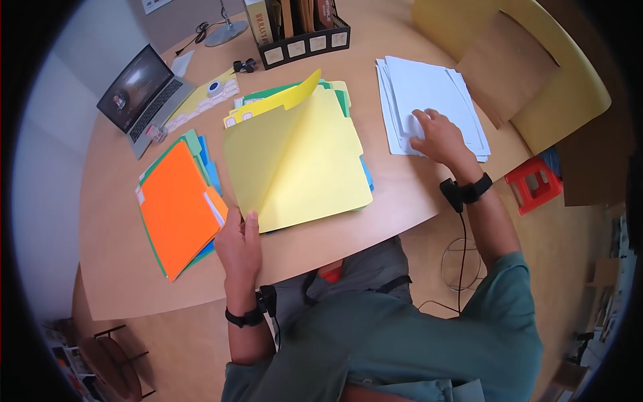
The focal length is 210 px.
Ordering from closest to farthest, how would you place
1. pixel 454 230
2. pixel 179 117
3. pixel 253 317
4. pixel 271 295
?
pixel 253 317
pixel 271 295
pixel 179 117
pixel 454 230

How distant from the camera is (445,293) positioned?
1075 mm

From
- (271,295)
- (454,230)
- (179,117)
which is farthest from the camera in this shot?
(454,230)

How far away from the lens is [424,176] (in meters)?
0.427

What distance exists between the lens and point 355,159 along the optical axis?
0.384m

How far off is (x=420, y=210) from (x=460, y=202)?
0.091 meters

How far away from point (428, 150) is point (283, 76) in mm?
430

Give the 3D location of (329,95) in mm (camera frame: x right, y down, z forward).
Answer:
(5, -250, 433)

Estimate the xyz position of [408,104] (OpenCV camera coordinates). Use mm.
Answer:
(201, -245, 442)

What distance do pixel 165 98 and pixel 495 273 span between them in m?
1.036

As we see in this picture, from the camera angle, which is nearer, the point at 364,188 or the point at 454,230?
the point at 364,188

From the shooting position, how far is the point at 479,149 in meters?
0.418

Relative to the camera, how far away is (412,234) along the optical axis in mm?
1148

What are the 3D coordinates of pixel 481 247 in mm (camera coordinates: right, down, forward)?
(298, 86, 311)

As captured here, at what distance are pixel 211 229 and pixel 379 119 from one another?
451 mm

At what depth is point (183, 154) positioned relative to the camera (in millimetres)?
428

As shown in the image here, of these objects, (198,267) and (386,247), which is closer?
(198,267)

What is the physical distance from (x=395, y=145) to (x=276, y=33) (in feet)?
1.527

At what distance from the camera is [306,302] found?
517 millimetres

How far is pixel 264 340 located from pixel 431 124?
1.797 ft

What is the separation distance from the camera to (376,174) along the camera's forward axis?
16.52 inches

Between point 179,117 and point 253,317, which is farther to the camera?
point 179,117

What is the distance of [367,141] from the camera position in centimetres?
43.7
